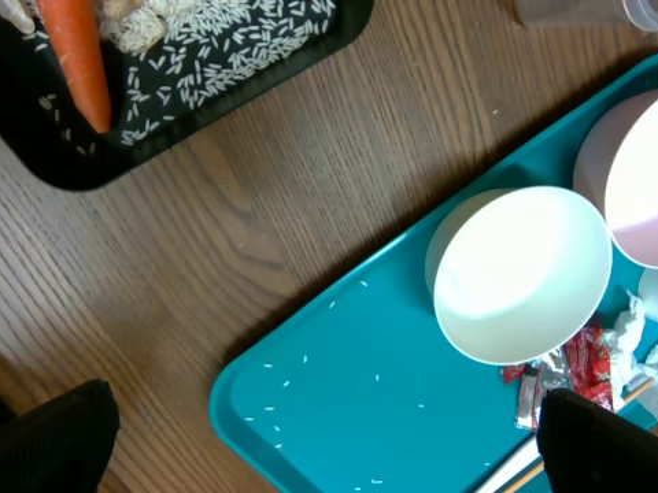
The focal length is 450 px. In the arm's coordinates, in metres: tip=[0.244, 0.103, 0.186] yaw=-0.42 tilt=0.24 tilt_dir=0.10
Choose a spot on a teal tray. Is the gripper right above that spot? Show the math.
Teal tray: pixel (352, 390)
Spot straight below the gripper: (263, 198)
Offset right in the image ≈ 0.061 m
Offset up in the image ≈ -0.148 m
Image right, in the arm's axes = (cos(yaw), sin(yaw)) = (cos(-0.42), sin(-0.42)) = (0.913, -0.408)
Image up, in the arm's axes = (-sin(yaw), cos(yaw)) = (0.408, 0.913)
Move = offset right * image right + offset up * image up = 0.061 * (0.913, -0.408) + (-0.148) * (0.408, 0.913) = (-0.005, -0.160) m
Goal = tip + move = (0.244, 0.103) + (-0.005, -0.160) = (0.239, -0.057) m
Distance to move = sqrt((-0.005)^2 + (-0.160)^2) = 0.160 m
Lined up (within 0.02 m)? 0.160 >= 0.02, so no
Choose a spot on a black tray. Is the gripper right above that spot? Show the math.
Black tray: pixel (6, 77)
Spot straight below the gripper: (263, 198)
Offset right in the image ≈ -0.127 m
Offset up in the image ≈ 0.068 m
Image right, in the arm's axes = (cos(yaw), sin(yaw)) = (cos(-0.42), sin(-0.42)) = (0.913, -0.408)
Image up, in the arm's axes = (-sin(yaw), cos(yaw)) = (0.408, 0.913)
Move = offset right * image right + offset up * image up = -0.127 * (0.913, -0.408) + 0.068 * (0.408, 0.913) = (-0.088, 0.114) m
Goal = tip + move = (0.244, 0.103) + (-0.088, 0.114) = (0.156, 0.217) m
Distance to move = sqrt((-0.088)^2 + 0.114^2) = 0.144 m
Lined up (within 0.02 m)? 0.144 >= 0.02, so no
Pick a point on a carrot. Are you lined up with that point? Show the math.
Carrot: pixel (91, 102)
Spot straight below the gripper: (263, 198)
Offset right in the image ≈ -0.085 m
Offset up in the image ≈ 0.057 m
Image right, in the arm's axes = (cos(yaw), sin(yaw)) = (cos(-0.42), sin(-0.42)) = (0.913, -0.408)
Image up, in the arm's axes = (-sin(yaw), cos(yaw)) = (0.408, 0.913)
Move = offset right * image right + offset up * image up = -0.085 * (0.913, -0.408) + 0.057 * (0.408, 0.913) = (-0.054, 0.087) m
Goal = tip + move = (0.244, 0.103) + (-0.054, 0.087) = (0.190, 0.190) m
Distance to move = sqrt((-0.054)^2 + 0.087^2) = 0.102 m
Lined up (within 0.02 m)? 0.102 >= 0.02, so no
